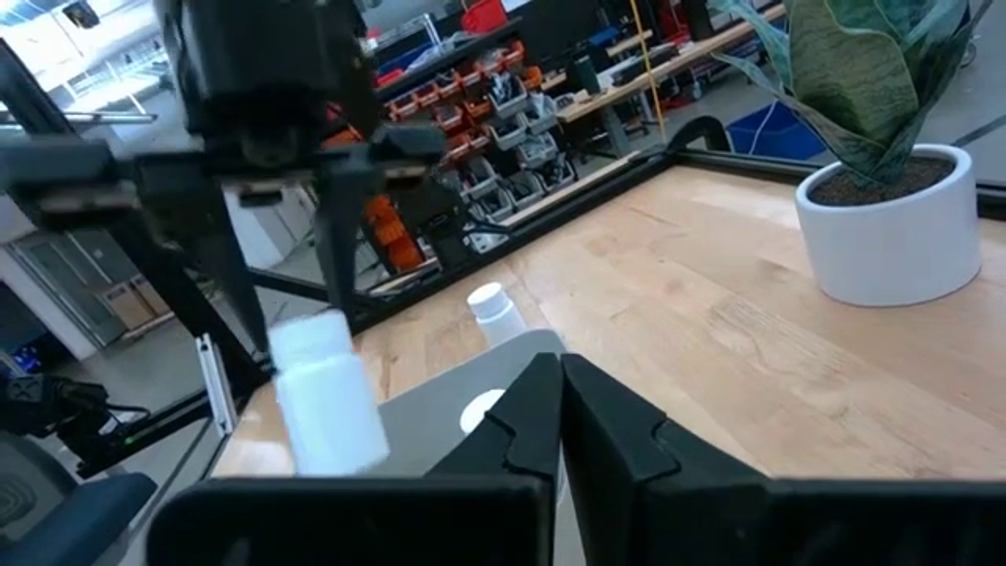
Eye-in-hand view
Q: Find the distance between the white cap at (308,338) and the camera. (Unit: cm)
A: 21.7 cm
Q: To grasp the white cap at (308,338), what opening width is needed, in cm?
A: 1.8 cm
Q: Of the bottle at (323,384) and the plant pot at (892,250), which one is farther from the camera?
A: the plant pot
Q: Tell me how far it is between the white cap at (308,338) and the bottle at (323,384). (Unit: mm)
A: 20 mm
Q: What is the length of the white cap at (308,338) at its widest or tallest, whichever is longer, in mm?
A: 32 mm
